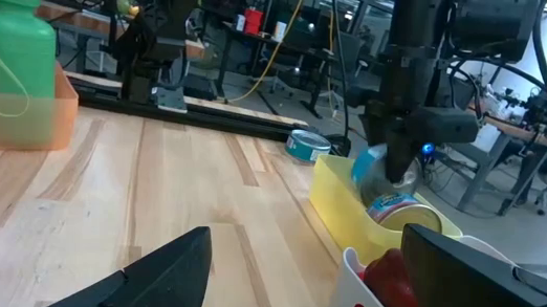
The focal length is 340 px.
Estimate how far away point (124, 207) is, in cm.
35.9
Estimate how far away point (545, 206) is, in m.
4.014
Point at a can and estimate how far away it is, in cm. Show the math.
Position in the image: (308, 145)
Edge pixels: (287, 140), (327, 153)
Size in the image = √((327 - 287)² + (153 - 140)²) = 42 px
True size ≈ 7.9 cm
Depth = focal length × true size / size in the image = 340 × 7.9 / 42 = 64.0 cm
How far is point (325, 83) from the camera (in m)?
4.622
